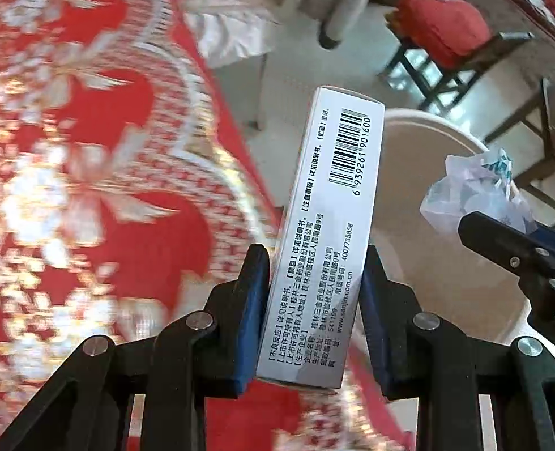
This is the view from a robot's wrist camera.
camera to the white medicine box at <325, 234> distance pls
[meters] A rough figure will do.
0.10 meters

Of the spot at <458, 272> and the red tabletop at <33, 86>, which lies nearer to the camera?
the red tabletop at <33, 86>

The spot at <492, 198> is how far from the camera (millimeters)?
149 millimeters

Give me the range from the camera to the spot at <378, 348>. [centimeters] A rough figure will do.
8 centimeters

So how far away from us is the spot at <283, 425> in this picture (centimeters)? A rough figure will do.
17 centimeters

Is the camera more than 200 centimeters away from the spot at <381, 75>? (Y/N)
N

